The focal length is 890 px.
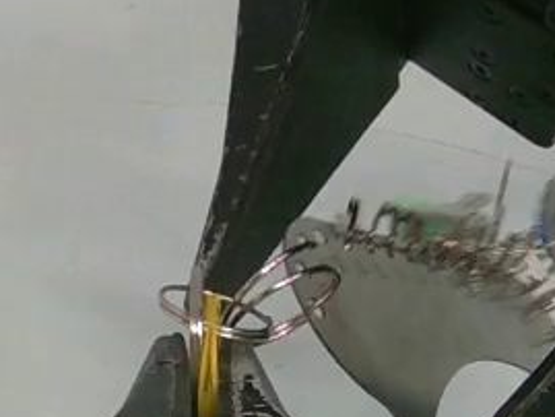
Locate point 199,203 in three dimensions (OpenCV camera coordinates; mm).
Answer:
(-41, -2, 452)

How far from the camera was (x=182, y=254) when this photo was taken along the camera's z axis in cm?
44.6

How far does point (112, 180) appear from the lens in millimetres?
471

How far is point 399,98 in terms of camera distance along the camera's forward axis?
434 mm

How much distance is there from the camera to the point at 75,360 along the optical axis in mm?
447

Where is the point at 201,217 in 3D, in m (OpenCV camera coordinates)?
(-0.039, 0.005, 0.449)

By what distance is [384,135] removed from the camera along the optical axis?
431mm

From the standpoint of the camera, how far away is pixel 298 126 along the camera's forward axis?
0.569 ft

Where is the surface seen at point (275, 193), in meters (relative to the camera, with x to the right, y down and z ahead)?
(-0.001, -0.003, 0.183)

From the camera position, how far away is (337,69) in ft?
0.566

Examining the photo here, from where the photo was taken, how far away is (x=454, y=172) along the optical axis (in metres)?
0.414

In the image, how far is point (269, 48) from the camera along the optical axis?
0.162 metres

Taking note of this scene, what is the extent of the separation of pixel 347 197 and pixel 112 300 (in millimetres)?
131
